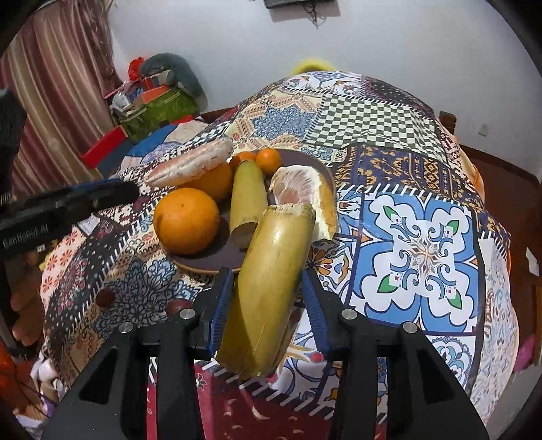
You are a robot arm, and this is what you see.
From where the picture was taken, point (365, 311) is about 12 centimetres away.
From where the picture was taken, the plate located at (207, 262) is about 17 centimetres away.
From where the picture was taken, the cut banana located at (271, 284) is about 11 centimetres away.
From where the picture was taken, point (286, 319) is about 11 centimetres away.
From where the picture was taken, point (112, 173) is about 88 centimetres away.
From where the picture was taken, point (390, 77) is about 86 centimetres away.
